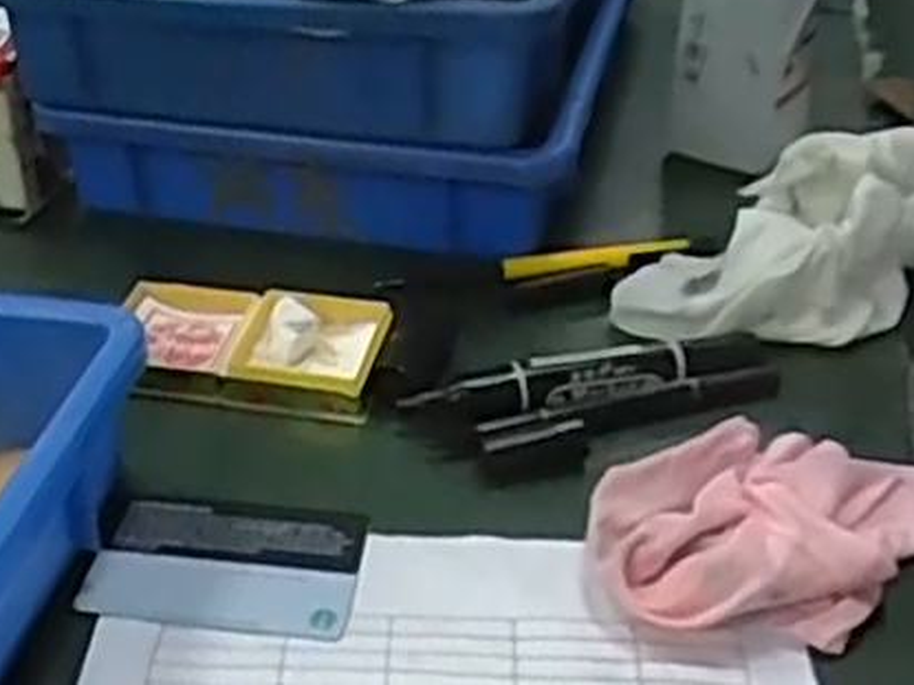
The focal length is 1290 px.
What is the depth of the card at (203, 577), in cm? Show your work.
Opposite edges: (96, 555), (358, 579)
True size ≈ 8.5 cm
Size in pixels = √((358 - 96)² + (579 - 555)²) = 263 px
Depth = focal length · true size / size in pixels = 1290 · 8.5 / 263 = 41.7 cm
